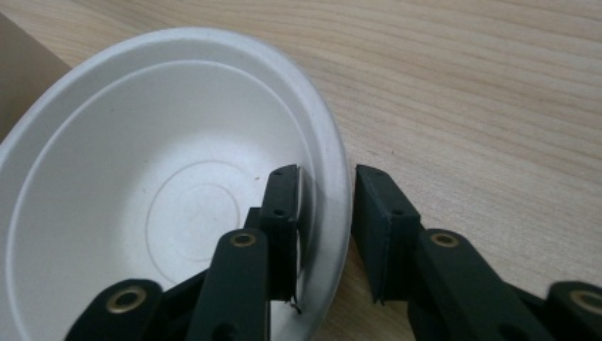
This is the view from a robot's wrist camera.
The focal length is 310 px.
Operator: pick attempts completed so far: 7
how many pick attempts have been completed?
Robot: 7 attempts
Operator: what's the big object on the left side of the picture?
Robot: a white bowl
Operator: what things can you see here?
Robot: a white bowl, a wooden table and black gripper fingers
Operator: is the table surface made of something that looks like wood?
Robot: yes, it has a wood grain look
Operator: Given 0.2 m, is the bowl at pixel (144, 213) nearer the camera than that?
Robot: yes
